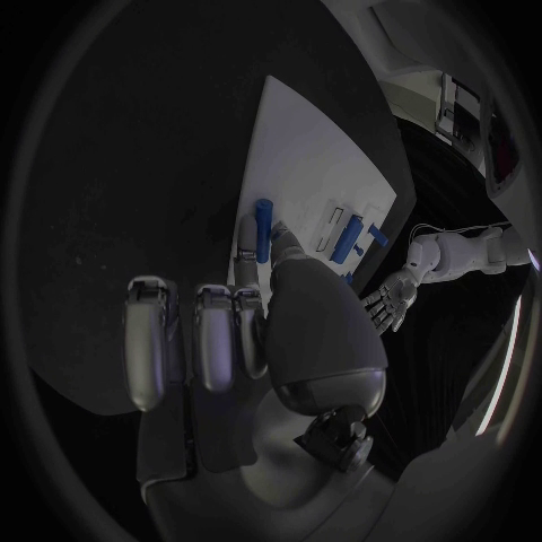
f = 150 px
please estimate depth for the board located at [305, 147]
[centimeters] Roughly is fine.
12
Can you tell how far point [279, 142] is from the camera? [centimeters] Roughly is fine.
11
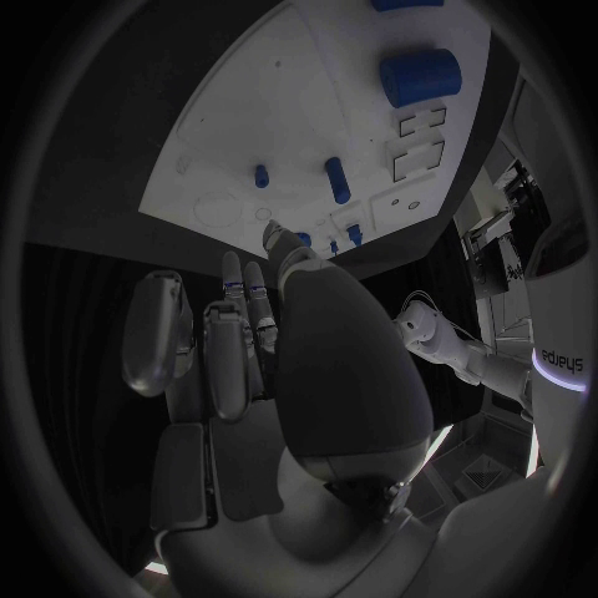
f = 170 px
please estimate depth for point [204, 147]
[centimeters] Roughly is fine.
10
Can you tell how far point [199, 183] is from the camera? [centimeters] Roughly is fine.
13
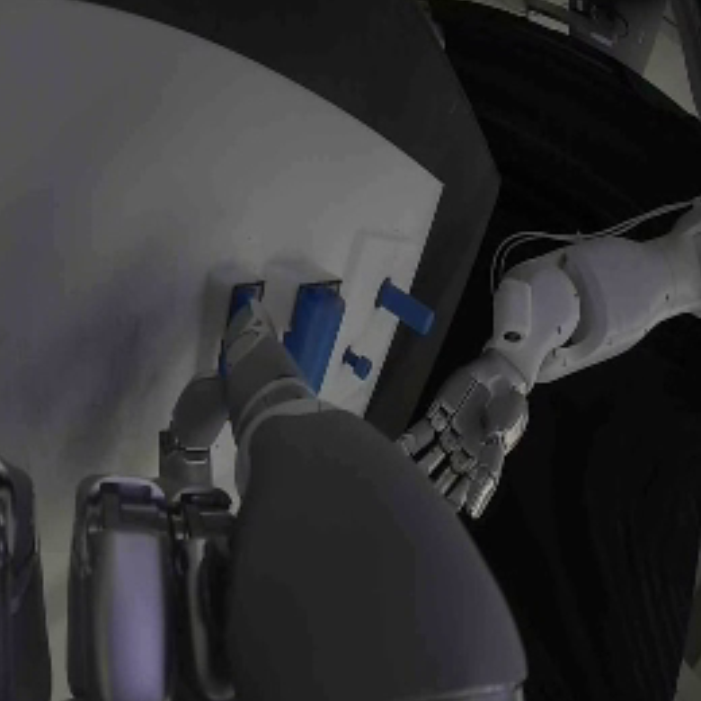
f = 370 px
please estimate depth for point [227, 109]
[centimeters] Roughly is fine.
13
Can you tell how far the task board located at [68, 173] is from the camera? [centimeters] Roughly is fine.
9
